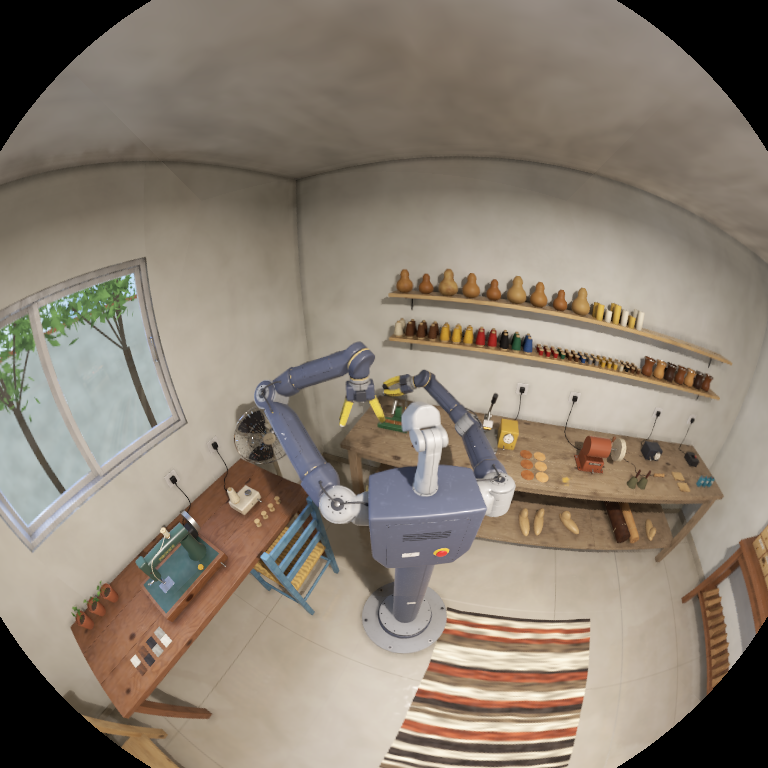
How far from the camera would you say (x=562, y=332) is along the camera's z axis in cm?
141.9

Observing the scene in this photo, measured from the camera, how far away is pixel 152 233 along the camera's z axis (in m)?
0.790

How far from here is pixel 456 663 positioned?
37.37 inches

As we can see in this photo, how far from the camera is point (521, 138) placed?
0.787 meters

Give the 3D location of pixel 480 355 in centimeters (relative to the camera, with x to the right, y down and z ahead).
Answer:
(63.6, -18.8, 169.9)

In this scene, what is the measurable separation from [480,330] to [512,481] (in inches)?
39.43

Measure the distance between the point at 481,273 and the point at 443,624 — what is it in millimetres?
2197

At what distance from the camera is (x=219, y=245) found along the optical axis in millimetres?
1188

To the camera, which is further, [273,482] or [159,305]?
[273,482]

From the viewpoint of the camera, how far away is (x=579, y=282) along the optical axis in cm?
124.7

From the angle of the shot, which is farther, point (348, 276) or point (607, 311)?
point (348, 276)

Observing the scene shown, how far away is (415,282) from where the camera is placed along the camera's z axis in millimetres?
1649

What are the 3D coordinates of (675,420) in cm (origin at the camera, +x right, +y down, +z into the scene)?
(229.4, 28.7, 121.9)

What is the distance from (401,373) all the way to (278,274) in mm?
1150

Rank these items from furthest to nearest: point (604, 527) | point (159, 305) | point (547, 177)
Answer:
1. point (604, 527)
2. point (547, 177)
3. point (159, 305)

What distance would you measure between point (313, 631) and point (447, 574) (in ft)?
3.303

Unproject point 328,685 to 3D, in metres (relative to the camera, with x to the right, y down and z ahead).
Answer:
(-0.321, 1.744, 0.830)

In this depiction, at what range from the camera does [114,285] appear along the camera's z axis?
61.97 inches

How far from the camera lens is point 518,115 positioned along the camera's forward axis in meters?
0.594

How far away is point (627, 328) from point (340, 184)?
2037mm

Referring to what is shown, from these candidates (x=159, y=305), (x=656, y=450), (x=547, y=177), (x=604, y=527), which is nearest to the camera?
(x=159, y=305)

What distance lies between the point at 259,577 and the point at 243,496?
0.629 metres

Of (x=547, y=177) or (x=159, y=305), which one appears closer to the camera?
(x=159, y=305)
